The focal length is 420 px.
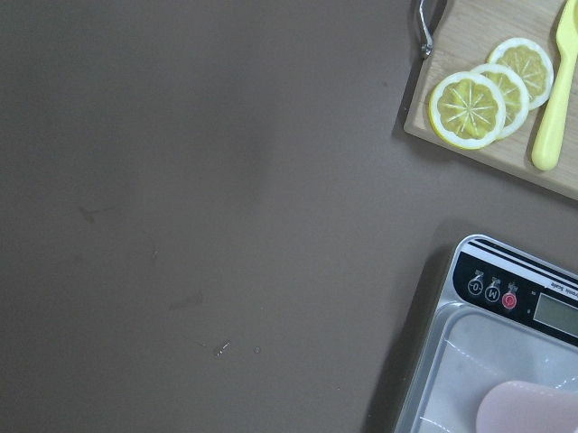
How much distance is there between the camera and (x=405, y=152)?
326mm

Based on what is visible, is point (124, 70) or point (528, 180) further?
point (528, 180)

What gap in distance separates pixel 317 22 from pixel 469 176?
169mm

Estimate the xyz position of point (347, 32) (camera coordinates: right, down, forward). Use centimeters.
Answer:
(4.5, -14.4, 32.4)

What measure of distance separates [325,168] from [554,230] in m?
0.20

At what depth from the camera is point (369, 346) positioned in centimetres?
31.3

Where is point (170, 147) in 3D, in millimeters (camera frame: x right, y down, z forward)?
(-84, -51, 297)

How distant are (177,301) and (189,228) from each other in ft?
0.17

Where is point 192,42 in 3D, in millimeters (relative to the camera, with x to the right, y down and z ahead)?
(-70, -128, 304)

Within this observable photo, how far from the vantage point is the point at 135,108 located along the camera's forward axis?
0.29 metres

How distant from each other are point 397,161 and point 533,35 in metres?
0.15

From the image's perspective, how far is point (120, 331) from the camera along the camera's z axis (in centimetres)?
28.5

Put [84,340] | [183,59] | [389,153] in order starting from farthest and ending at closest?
[389,153] > [183,59] > [84,340]

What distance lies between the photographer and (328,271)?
311 millimetres

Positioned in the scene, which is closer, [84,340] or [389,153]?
[84,340]

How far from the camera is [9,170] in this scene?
0.916ft

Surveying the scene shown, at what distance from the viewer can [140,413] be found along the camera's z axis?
0.931 feet

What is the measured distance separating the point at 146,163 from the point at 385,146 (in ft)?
0.58

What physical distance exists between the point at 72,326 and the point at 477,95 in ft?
1.08

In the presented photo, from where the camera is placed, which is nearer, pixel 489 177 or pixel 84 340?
pixel 84 340

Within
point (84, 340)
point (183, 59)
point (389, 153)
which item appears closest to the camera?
point (84, 340)

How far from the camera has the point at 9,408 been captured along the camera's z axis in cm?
27.1

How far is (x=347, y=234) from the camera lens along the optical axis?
1.033 feet
